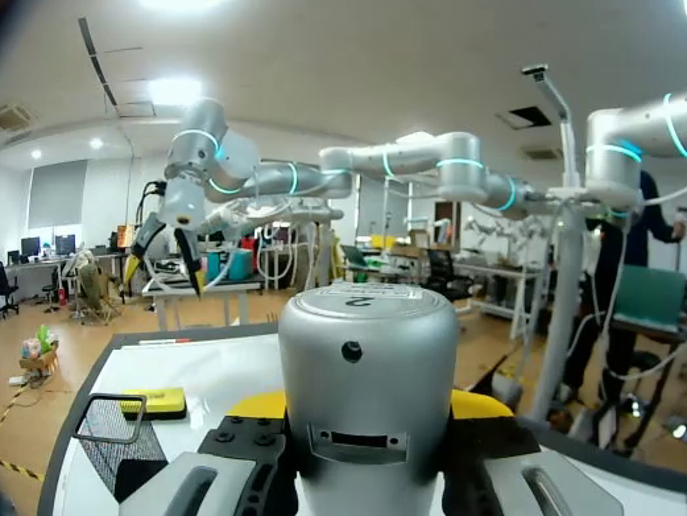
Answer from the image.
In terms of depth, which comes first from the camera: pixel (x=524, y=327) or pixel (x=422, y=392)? Pixel (x=422, y=392) sits closer.
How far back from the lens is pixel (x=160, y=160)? Estimated at 12.6 feet.
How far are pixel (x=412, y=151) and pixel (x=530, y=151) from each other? I'd say 13.5 feet.
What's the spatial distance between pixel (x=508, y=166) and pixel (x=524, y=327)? I'd say 10.3 feet.
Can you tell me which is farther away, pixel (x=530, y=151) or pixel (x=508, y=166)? That's pixel (x=508, y=166).
